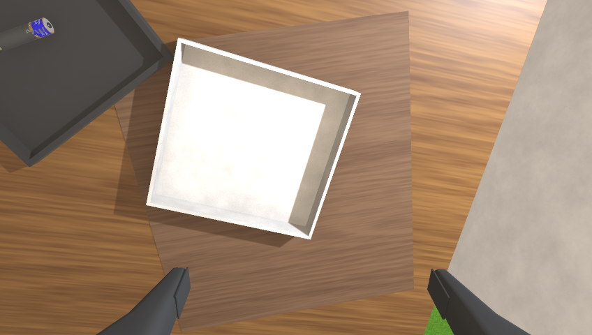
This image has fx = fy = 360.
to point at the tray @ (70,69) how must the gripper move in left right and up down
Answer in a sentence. The end effector points straight at the tray @ (70,69) after shifting 220 mm to the left and 51 mm up.
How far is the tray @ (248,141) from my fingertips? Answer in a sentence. Right now, the tray @ (248,141) is 264 mm from the gripper tips.
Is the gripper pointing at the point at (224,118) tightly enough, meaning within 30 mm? No
